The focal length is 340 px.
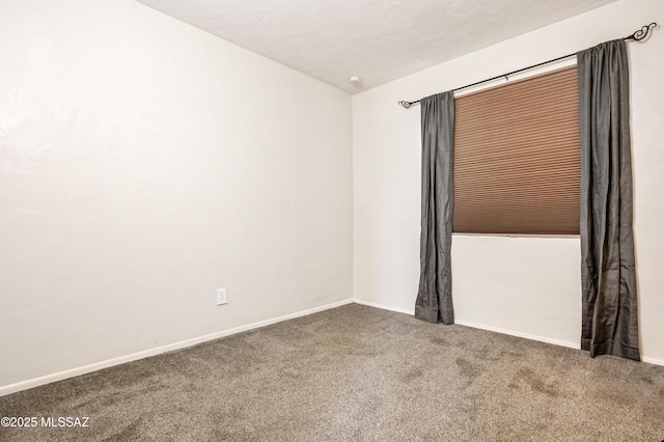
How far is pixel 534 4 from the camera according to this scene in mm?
2279

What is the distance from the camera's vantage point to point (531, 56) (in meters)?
2.61

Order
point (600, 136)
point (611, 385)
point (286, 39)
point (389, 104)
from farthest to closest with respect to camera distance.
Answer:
point (389, 104) > point (286, 39) > point (600, 136) > point (611, 385)

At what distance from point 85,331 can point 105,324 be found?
104 millimetres

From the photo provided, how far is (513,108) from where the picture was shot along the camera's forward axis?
273 cm

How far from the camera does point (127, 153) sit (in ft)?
7.32

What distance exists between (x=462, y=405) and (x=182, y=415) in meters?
1.35

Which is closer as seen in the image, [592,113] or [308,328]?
[592,113]

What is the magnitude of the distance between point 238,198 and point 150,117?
859mm

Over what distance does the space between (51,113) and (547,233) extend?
3381 millimetres

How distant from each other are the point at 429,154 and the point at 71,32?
2.72 m

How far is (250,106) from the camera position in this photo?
2.92m

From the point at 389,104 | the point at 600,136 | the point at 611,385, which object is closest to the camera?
the point at 611,385

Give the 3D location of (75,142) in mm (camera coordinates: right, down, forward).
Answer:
(-1536, -469, 2029)

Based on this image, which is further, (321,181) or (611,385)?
(321,181)

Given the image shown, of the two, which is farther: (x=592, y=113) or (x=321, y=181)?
(x=321, y=181)

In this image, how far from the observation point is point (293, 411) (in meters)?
1.62

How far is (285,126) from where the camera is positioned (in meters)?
3.19

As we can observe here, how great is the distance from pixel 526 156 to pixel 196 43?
269cm

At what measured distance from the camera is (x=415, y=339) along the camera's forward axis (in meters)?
2.61

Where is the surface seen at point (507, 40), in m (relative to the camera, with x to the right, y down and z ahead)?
(1.41, -1.44, 2.72)

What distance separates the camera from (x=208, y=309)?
8.64 feet

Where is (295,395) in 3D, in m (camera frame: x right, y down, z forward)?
(-0.19, 0.91, 1.77)
